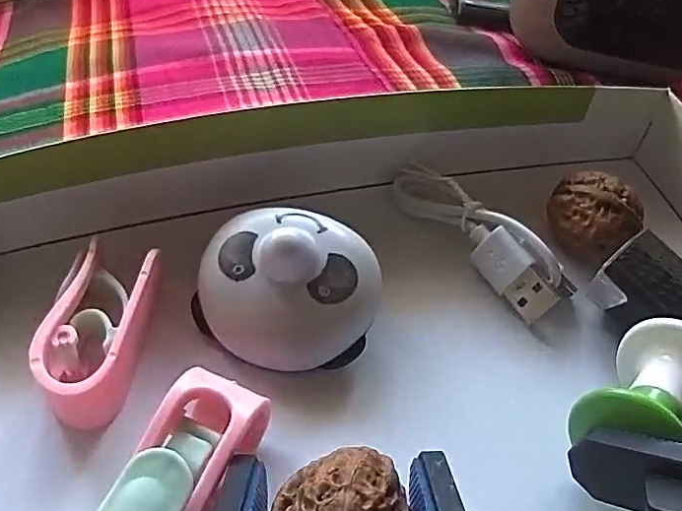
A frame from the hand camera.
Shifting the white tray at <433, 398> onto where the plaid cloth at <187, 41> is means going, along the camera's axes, 8.9 centimeters to the left, 14.0 centimeters up and 9.4 centimeters forward.
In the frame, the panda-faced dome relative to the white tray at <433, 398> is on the left.
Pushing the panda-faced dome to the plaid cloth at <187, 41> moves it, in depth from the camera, farther
